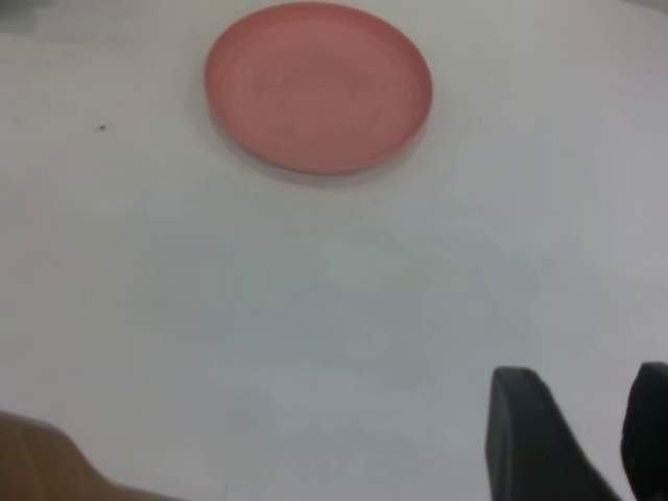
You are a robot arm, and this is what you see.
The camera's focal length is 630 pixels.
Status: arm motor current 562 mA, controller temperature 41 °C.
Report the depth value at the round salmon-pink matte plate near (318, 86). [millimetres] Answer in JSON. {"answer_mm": 585}
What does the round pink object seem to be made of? It seems to be made of plastic.
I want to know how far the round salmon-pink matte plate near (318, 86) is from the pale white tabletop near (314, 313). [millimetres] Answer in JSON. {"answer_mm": 230}
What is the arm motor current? 562 mA
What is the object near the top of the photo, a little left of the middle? a round pink plate
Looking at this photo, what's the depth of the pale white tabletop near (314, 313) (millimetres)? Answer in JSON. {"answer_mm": 471}
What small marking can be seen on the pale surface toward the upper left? a small dark speck
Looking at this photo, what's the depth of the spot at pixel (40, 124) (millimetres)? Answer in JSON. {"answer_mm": 539}
